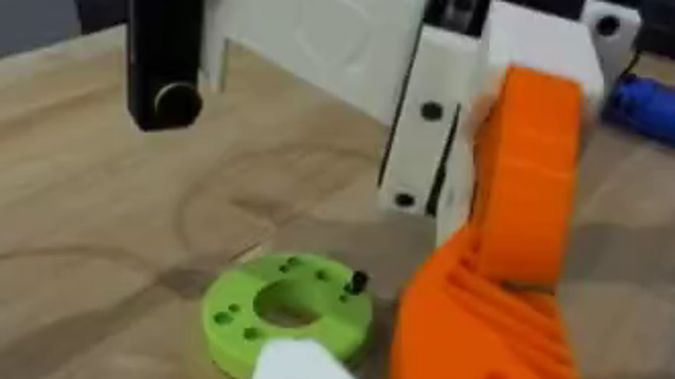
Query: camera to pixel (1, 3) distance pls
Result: ~161.2 cm
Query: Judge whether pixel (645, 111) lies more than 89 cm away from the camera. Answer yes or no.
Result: No
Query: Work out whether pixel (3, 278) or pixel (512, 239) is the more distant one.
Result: Pixel (3, 278)
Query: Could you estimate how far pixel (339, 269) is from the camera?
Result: ~41.3 cm
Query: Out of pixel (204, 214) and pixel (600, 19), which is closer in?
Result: Pixel (600, 19)
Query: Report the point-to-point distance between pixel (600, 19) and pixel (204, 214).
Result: ~31.1 cm
